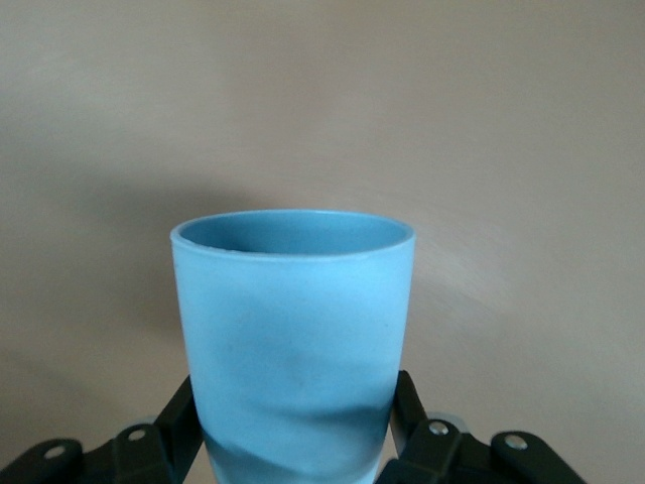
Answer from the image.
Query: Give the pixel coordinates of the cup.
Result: <293, 334>
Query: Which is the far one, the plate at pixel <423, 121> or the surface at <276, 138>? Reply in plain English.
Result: I can't tell, because I don't see any plate.
